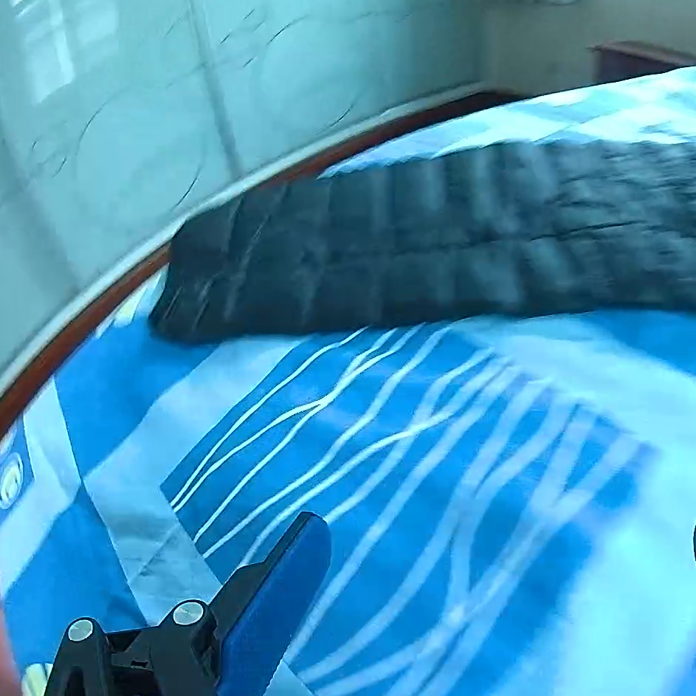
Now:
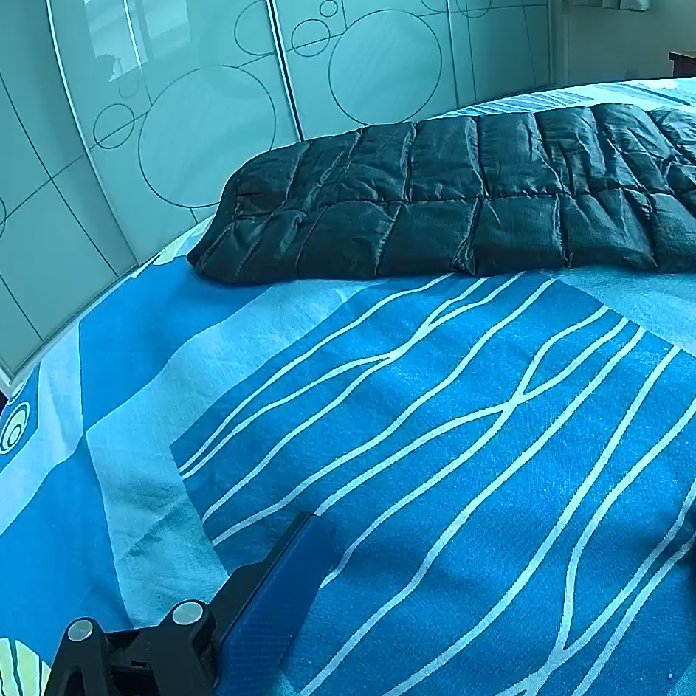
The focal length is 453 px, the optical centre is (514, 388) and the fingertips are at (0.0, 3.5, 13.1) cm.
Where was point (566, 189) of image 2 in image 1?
[460, 241]
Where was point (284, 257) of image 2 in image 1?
[230, 319]
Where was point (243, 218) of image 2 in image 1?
[192, 280]
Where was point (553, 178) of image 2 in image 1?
[450, 231]
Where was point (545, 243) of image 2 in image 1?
[440, 295]
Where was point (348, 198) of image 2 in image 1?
[279, 260]
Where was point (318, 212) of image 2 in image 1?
[254, 274]
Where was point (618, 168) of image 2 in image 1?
[507, 215]
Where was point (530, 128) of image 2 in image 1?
[433, 176]
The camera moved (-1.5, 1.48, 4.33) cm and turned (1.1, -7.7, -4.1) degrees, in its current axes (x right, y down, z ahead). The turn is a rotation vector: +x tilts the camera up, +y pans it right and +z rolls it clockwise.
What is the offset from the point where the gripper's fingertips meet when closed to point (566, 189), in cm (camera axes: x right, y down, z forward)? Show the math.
Same point in image 1: (460, 241)
Lens distortion: too large to triangulate
Depth by eye ≈ 18.5 cm
Right of the camera ≈ 2.3 cm
Down from the camera ≈ -8.8 cm
Offset = (right, down, depth) - fingertips = (2.3, -8.8, 18.5) - (0.0, 3.5, 13.1) = (2.3, -12.3, 5.4) cm
Would closing now pinch that exact spot? no
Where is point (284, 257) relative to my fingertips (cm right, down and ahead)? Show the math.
Same point in image 1: (230, 319)
Lens distortion: noticeable, but triangulation still works here
With the camera's turn undone = (230, 319) rotated by (-1.1, 7.7, 4.1) degrees = (314, 316)
Shift in y = 316 - 257 = 59 px
Pixels from centre = 316 - 388 = -72 px
Depth = (focal length * move down - pixels from centre * move ahead) / shift = (453 * 1.48 - (-72) * 4.33) / 59 = (670.44 - (-311.76)) / 59 = 982.2 / 59 = 16.6 cm
Right of the camera ≈ -9.6 cm
Down from the camera ≈ -5.5 cm
Offset = (right, down, depth) - fingertips = (-9.6, -5.5, 16.6) - (0.0, 3.5, 13.1) = (-9.6, -9.0, 3.5) cm
Would closing now pinch that exact spot? no
